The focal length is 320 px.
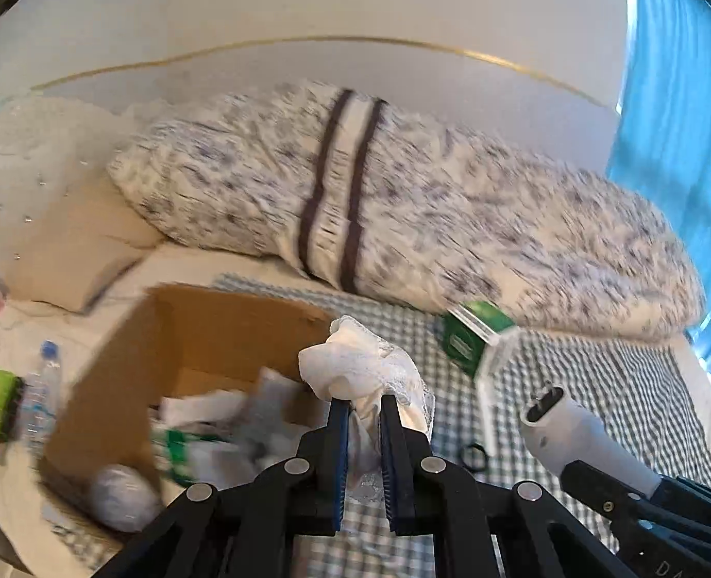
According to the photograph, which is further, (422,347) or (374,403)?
(422,347)

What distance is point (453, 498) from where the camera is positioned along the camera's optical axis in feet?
0.19

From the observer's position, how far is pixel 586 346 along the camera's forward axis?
50.3cm

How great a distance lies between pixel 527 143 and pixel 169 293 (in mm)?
1321

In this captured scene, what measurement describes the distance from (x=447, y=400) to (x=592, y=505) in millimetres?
324

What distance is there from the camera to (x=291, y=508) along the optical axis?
60 mm

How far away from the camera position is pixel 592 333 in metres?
0.52

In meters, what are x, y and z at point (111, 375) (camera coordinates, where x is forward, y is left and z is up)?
(0.247, 0.252, -0.080)

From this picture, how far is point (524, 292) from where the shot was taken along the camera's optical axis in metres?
0.53

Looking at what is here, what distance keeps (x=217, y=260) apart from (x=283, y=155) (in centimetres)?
31.0

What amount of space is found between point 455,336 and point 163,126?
2.791 ft

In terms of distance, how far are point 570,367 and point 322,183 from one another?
0.67 meters

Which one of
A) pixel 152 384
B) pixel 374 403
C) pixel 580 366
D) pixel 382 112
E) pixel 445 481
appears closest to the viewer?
pixel 445 481

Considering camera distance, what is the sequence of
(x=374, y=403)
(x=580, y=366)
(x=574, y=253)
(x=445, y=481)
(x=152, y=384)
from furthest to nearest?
(x=574, y=253)
(x=580, y=366)
(x=152, y=384)
(x=374, y=403)
(x=445, y=481)

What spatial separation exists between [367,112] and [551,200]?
530 millimetres

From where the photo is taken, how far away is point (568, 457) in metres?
0.12

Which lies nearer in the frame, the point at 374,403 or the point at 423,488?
the point at 423,488

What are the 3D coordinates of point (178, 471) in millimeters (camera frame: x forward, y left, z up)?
(239, 177, -173)

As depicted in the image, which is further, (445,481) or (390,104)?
(390,104)

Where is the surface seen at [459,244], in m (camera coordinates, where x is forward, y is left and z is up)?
(0.615, -0.209, 0.092)

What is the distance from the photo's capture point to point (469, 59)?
937 millimetres

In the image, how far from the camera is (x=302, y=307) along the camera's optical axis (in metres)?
0.32

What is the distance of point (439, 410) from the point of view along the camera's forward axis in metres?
0.40
